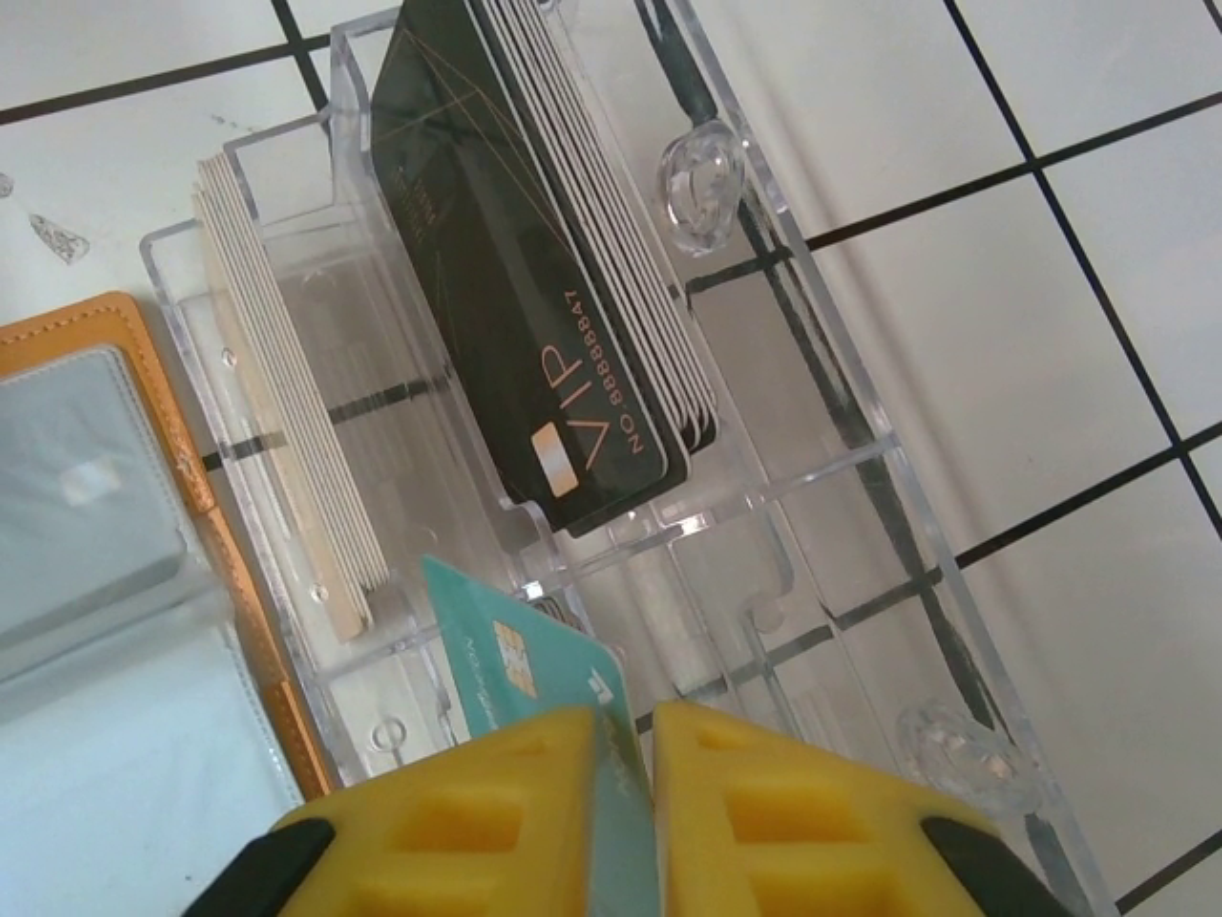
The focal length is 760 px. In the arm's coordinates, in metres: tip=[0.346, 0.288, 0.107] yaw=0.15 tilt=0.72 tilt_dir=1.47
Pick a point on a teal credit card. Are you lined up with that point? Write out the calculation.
Teal credit card: at (516, 661)
Spot straight below the gripper: (627, 745)
Offset right in the picture ≈ -0.012 m
Offset up in the picture ≈ 0.010 m
Picture right, in the arm's axes = (cos(yaw), sin(yaw)) = (cos(0.15), sin(0.15)) = (0.989, 0.149)
Picture up, in the arm's axes = (-sin(yaw), cos(yaw)) = (-0.149, 0.989)
Move = offset right × picture right + offset up × picture up = -0.012 × (0.989, 0.149) + 0.010 × (-0.149, 0.989) = (-0.013, 0.008) m
Target = tip + move = (0.346, 0.288) + (-0.013, 0.008) = (0.333, 0.296) m
Distance to move = √((-0.013)² + 0.008²) = 0.015 m
Lined up (within 0.02 m)? 0.015 < 0.02, so yes
